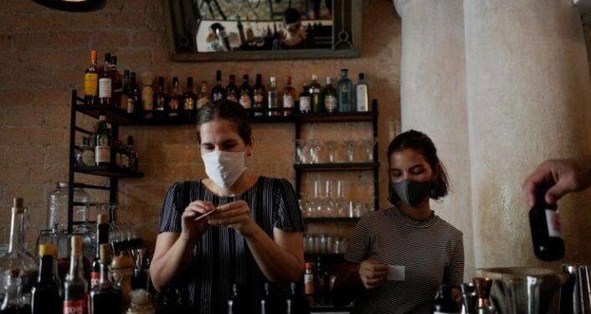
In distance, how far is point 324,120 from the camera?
341cm

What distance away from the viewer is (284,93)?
135 inches

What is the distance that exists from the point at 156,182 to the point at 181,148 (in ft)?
0.96

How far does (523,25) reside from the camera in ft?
7.33

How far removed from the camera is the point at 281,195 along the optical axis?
1.54 meters

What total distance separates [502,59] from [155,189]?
94.3 inches

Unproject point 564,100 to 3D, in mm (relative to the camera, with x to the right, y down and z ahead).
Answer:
(1160, -242, 2166)

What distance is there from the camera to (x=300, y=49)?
3.50 metres

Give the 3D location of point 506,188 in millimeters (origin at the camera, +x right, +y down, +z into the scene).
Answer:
(927, 140, 2213)

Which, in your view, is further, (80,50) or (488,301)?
(80,50)

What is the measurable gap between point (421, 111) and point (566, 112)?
0.96 meters

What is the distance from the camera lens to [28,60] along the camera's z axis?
12.0ft

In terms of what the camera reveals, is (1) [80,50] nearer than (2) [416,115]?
No

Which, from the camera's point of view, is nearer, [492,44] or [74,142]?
[492,44]

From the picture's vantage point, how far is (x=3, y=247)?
3.08 meters

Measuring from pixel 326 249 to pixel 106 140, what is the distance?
1538 mm

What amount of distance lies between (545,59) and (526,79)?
0.38 ft

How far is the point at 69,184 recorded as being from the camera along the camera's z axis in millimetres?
2969

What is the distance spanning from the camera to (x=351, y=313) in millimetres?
1732

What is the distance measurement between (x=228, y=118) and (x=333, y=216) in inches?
74.0

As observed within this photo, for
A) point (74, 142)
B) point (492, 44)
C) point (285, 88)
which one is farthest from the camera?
point (285, 88)

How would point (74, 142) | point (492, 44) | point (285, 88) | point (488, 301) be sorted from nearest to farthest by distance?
point (488, 301) < point (492, 44) < point (74, 142) < point (285, 88)

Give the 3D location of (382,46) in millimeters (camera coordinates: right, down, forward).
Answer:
(610, -778, 3539)
